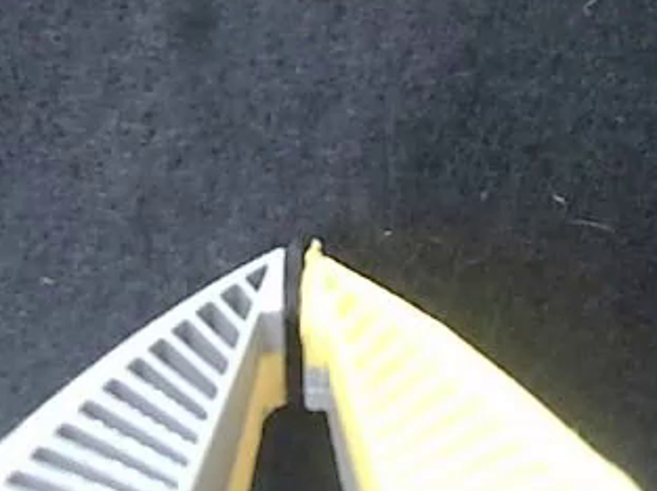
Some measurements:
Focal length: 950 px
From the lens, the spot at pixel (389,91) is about 14 cm away.
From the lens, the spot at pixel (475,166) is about 14 cm away.
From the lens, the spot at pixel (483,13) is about 14 cm away.
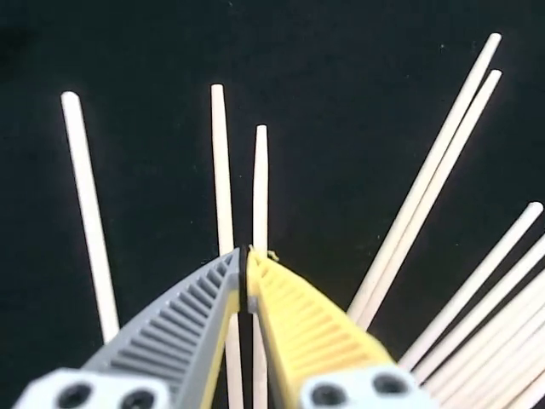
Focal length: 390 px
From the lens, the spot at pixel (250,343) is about 15 cm away.
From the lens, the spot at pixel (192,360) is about 8 cm away.
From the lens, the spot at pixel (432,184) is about 16 cm away.
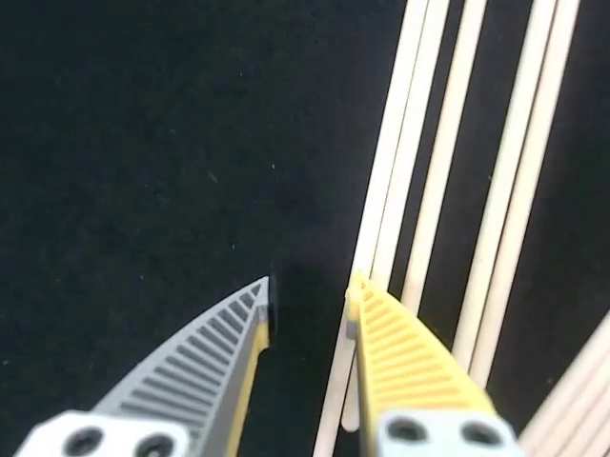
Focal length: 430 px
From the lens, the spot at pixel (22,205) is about 13 cm away.
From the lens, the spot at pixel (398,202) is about 13 cm away.
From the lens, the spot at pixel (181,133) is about 13 cm away.
